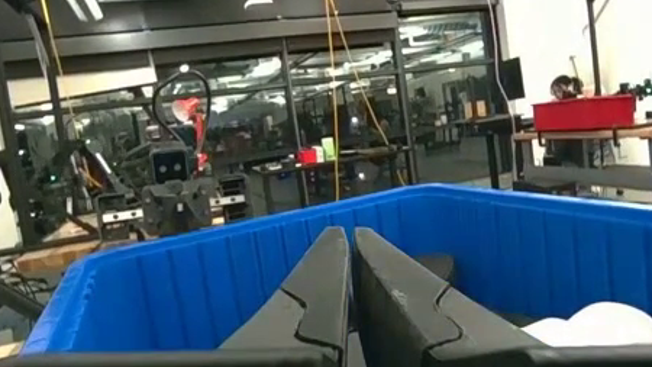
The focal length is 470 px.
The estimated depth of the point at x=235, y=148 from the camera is 5229 millimetres.
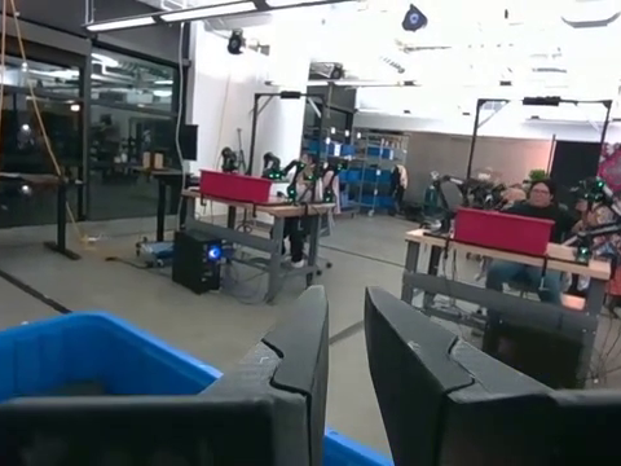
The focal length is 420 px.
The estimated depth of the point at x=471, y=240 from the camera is 2802 millimetres.
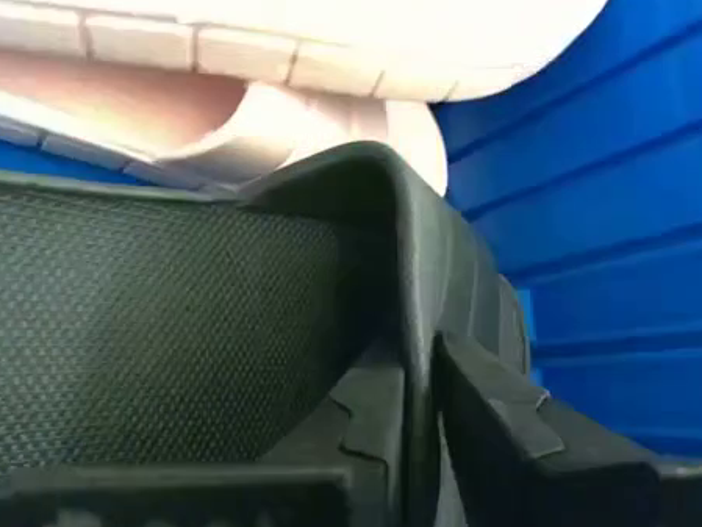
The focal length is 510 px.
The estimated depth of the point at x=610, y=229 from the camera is 191 millimetres.
